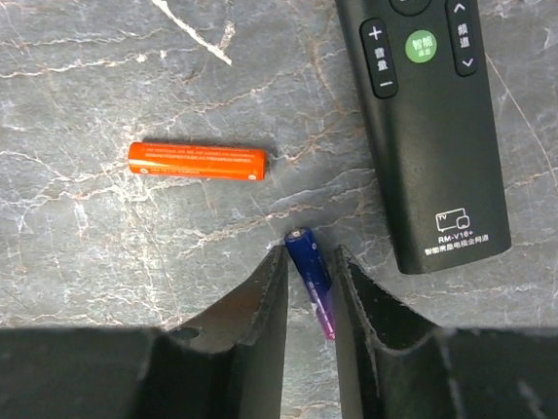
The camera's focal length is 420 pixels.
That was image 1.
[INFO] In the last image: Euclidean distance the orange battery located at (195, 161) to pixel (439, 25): 0.083 m
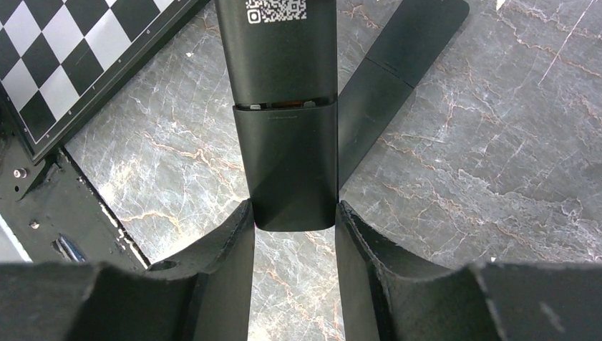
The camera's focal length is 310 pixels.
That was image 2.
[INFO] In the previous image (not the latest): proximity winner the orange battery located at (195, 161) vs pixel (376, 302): pixel (376, 302)
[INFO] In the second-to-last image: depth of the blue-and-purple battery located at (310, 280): 0.151 m
